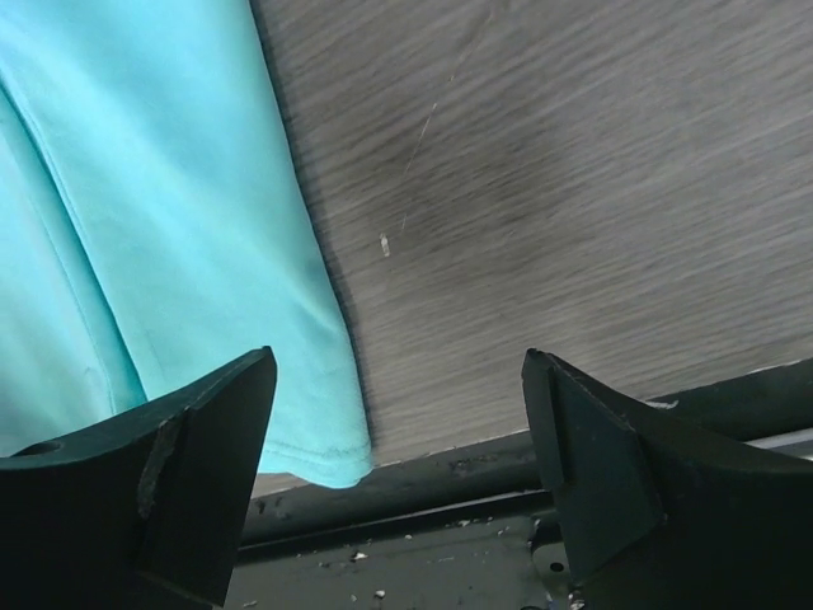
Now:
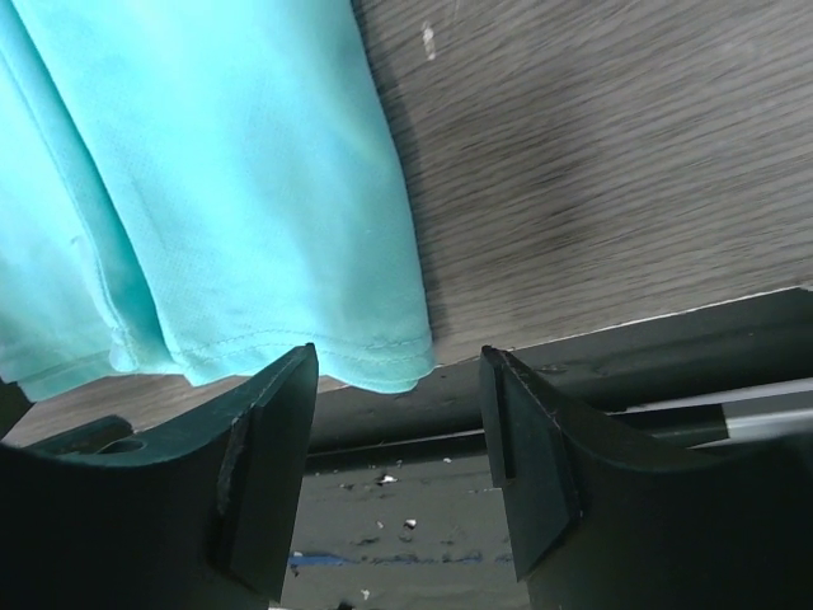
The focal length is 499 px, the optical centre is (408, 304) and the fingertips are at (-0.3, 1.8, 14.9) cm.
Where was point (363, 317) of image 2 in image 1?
[319, 432]
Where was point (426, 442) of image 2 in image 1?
[390, 522]
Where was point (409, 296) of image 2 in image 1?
[353, 416]
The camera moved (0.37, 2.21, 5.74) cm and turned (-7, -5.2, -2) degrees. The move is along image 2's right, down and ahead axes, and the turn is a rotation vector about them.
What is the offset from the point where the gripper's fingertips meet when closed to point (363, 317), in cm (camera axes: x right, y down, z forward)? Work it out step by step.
Match in image 1: (319, 432)
Lens distortion: small
Corrected for the turn = (319, 432) rotated by (7, 5.2, 2) degrees = (363, 365)
Disparity in y = 365 - 317 = 48 px
Pixels from centre = 365 - 304 = 61 px
Depth = (focal length × move down - pixels from centre × move ahead) / disparity = (499 × 2.21 - 61 × 5.74) / 48 = (1102.79 - 350.14) / 48 = 752.65 / 48 = 15.7 cm
Right of the camera = (x - centre x) × depth / focal length = (363 - 408) × 15.7 / 499 = -1.4 cm
Down from the camera = (y - centre y) × depth / focal length = (317 - 304) × 15.7 / 499 = 0.4 cm
Offset = (right, down, depth) - fingertips = (-1.4, 0.4, 15.7) - (-0.3, 1.8, 14.9) = (-1.1, -1.4, 0.8) cm
Would the fingertips close on that exact spot? maybe
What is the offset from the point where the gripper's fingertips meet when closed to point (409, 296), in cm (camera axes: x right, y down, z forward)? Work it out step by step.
Match in image 1: (353, 416)
Lens distortion: small
Corrected for the turn = (353, 416) rotated by (7, 5.2, 2) degrees = (396, 352)
Disparity in y = 352 - 296 = 56 px
Pixels from centre = 352 - 304 = 48 px
Depth = (focal length × move down - pixels from centre × move ahead) / disparity = (499 × 2.21 - 48 × 5.74) / 56 = (1102.79 - 275.52) / 56 = 827.27 / 56 = 14.8 cm
Right of the camera = (x - centre x) × depth / focal length = (409 - 408) × 14.8 / 499 = 0.0 cm
Down from the camera = (y - centre y) × depth / focal length = (296 - 304) × 14.8 / 499 = -0.2 cm
Offset = (right, down, depth) - fingertips = (0.0, -0.2, 14.8) - (-0.3, 1.8, 14.9) = (0.3, -2.0, -0.1) cm
Would the fingertips close on that exact spot? maybe
